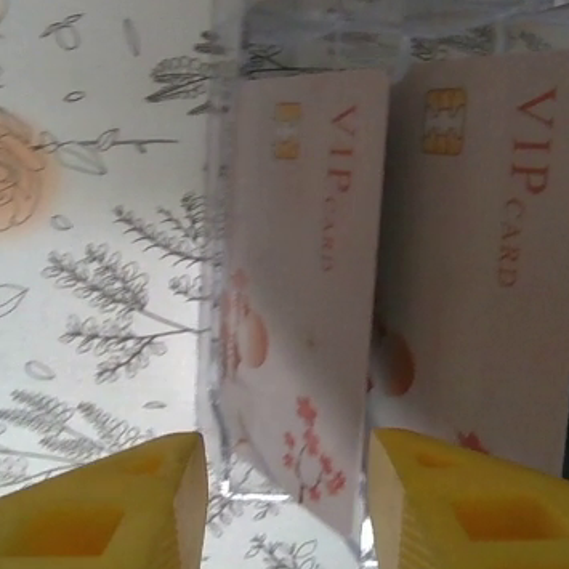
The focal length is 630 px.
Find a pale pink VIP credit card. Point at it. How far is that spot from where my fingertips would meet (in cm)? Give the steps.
Where the fingertips would meet: pixel (288, 459), depth ~ 9.3 cm
Pale pink VIP credit card: pixel (305, 173), depth ~ 12.2 cm
Ahead = object depth - fingertip depth = 12.2 - 9.3 = 2.9 cm
Right of the fingertips ~ 0.4 cm
Down from the fingertips ~ -4.5 cm
Distance = sqrt(ahead**2 + right**2 + down**2) = sqrt(2.9**2 + 0.4**2 + (-4.5)**2) = 5.4 cm
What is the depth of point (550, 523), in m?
0.067
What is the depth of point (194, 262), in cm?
15.4
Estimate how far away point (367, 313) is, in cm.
11.1
